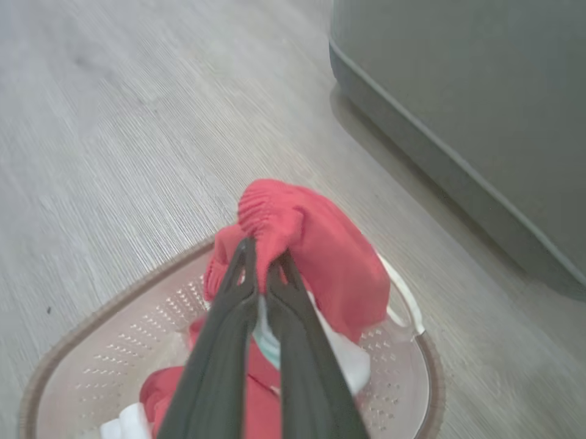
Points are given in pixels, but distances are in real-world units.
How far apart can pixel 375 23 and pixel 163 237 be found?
1.387ft

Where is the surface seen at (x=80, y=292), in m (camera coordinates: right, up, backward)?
(-0.283, -0.098, -0.375)

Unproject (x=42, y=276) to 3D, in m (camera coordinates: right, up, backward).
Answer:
(-0.338, -0.078, -0.373)

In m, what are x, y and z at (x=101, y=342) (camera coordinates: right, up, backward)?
(-0.164, -0.105, -0.242)

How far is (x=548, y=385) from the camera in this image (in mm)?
439

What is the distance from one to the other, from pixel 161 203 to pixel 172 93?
23.5 cm

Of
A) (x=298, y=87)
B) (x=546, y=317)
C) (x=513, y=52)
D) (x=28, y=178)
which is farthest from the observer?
(x=298, y=87)

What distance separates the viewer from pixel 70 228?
405 millimetres

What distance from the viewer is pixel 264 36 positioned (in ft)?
2.134

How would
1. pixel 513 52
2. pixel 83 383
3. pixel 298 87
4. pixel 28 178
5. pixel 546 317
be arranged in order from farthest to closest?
pixel 298 87 > pixel 546 317 > pixel 28 178 > pixel 513 52 > pixel 83 383

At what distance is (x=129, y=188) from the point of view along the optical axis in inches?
17.59

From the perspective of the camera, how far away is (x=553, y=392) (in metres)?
0.436

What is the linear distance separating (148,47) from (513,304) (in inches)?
32.09

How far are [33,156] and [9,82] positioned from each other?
7.51 inches

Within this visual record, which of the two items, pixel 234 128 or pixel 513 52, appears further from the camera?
pixel 234 128

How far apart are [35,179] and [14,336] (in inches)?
9.12

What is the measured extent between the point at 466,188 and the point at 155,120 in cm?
51.4

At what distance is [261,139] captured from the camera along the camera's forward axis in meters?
0.530

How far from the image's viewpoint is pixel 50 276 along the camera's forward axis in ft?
1.231

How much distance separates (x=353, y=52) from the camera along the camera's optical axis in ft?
1.481

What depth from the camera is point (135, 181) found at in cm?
45.4

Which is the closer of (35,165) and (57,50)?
(35,165)
